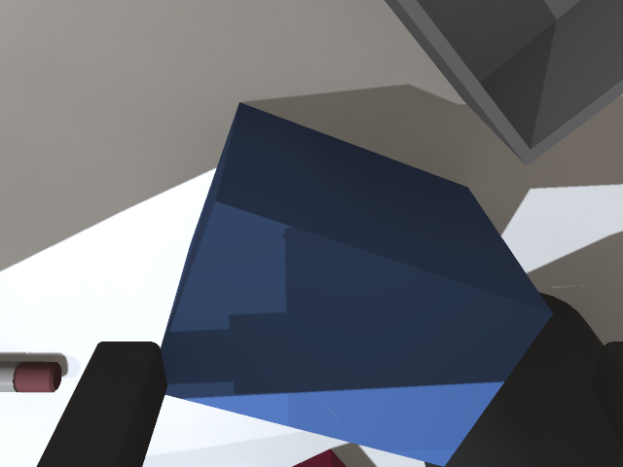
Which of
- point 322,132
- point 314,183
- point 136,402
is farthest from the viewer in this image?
point 322,132

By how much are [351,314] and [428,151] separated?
70mm

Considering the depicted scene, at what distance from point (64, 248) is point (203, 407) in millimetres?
76

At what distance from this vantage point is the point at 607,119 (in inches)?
6.60

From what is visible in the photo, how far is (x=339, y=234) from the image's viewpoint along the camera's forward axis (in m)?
0.113

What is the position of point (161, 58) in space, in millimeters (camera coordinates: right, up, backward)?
(-39, 46, -155)

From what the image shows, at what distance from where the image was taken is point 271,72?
15.8 cm

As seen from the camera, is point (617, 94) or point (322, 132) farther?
point (322, 132)

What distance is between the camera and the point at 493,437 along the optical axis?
151 millimetres

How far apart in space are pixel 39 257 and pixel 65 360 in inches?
1.60

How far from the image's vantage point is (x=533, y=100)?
0.432 ft

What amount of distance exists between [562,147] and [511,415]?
7.7 cm

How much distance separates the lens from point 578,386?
6.08 inches

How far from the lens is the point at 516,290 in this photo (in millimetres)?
123

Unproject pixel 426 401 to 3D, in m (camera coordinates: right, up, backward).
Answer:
(0.025, -0.037, -0.130)

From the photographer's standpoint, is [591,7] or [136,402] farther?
[591,7]

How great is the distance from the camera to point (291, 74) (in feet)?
0.519

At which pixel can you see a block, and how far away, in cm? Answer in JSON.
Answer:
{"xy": [346, 295], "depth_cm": 11.6}
